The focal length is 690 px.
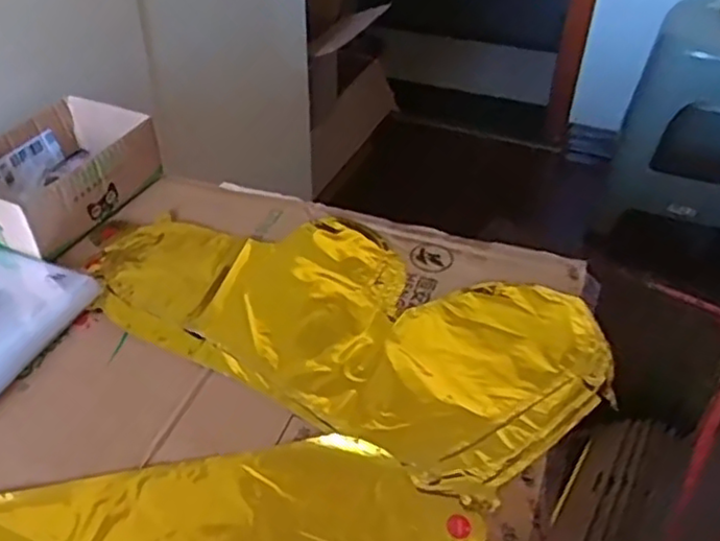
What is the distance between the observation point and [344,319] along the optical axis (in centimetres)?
56.8

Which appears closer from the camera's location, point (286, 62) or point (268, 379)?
point (268, 379)

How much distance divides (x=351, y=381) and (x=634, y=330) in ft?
1.678

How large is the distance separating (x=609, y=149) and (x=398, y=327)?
1.905 m

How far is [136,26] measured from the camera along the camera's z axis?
84.2 centimetres

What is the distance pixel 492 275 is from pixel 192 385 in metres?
0.280

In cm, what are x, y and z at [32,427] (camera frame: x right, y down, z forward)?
(-24.5, 11.8, 49.3)

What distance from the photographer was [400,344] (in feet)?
1.836

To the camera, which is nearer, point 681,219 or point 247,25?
point 247,25

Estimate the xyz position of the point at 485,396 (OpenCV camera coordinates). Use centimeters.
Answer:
(9.0, 9.1, 52.5)

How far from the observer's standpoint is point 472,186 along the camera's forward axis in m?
2.298

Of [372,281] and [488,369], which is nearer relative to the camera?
[488,369]

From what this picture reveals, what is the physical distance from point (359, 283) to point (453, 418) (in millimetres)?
155

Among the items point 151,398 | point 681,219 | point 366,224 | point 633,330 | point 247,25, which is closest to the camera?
point 151,398

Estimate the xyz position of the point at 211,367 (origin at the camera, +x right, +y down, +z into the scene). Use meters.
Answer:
(-0.117, 0.075, 0.532)

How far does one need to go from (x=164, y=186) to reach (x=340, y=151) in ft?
5.131

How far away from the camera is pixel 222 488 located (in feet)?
1.496

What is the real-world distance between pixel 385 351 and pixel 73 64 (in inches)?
19.68

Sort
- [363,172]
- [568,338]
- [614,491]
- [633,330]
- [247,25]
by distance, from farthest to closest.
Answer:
[363,172], [247,25], [633,330], [614,491], [568,338]

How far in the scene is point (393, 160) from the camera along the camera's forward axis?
2.311 m

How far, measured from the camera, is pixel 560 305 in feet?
1.972

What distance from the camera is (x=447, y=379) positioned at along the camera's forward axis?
1.760ft

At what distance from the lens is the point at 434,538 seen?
0.445 metres
